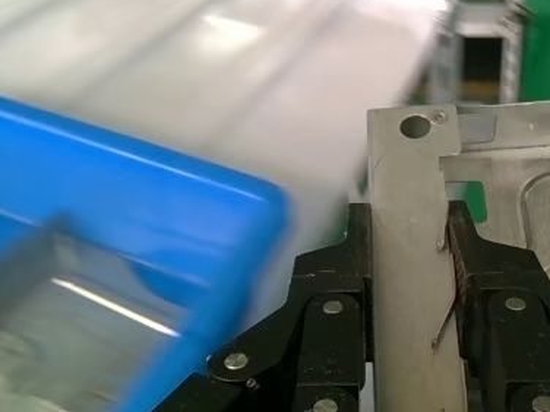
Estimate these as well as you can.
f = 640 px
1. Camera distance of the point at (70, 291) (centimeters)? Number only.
33.0
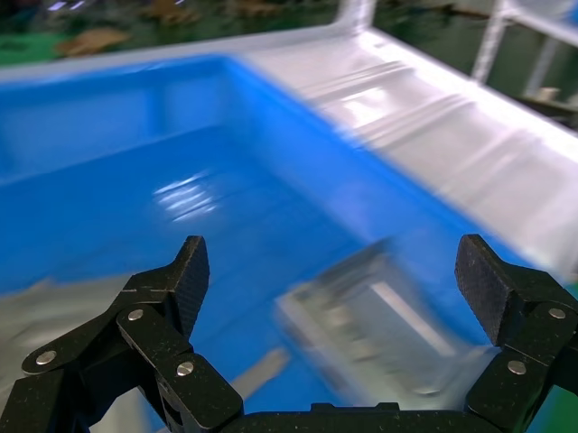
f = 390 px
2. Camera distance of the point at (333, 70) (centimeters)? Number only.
56.9
